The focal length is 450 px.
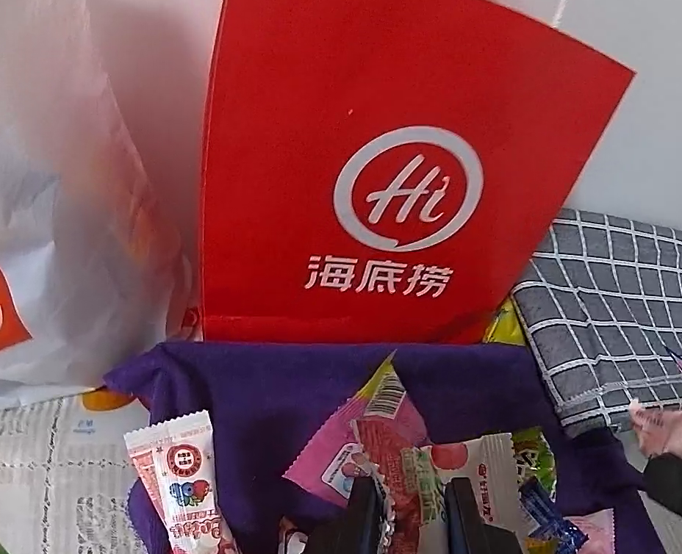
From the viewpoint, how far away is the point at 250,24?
173 mm

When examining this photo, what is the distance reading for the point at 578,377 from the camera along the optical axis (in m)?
0.31

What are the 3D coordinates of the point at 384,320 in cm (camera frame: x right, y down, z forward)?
(3.1, 3.1, 32.0)

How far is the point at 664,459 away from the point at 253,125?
0.22 m

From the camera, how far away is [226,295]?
28.0cm

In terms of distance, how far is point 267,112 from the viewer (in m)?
0.20

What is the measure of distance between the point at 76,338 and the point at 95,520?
0.353ft

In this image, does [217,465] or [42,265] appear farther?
[217,465]

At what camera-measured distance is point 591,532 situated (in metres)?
0.23

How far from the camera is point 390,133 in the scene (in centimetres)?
22.2

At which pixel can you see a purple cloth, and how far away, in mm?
[271, 410], 292 mm

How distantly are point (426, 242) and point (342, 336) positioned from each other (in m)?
0.09

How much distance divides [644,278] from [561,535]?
0.35 meters

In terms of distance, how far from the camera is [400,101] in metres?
0.21

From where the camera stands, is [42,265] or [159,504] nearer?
[159,504]

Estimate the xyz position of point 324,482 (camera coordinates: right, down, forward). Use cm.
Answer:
(-1.0, 9.4, 19.4)

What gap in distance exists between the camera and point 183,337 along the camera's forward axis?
32.4cm

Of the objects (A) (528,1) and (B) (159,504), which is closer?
(B) (159,504)
